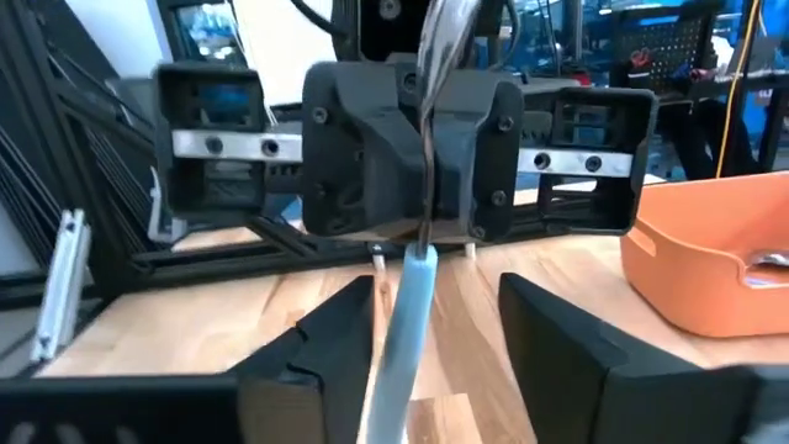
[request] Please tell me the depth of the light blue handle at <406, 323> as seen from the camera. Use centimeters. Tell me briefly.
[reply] Estimated at 9.5 cm.
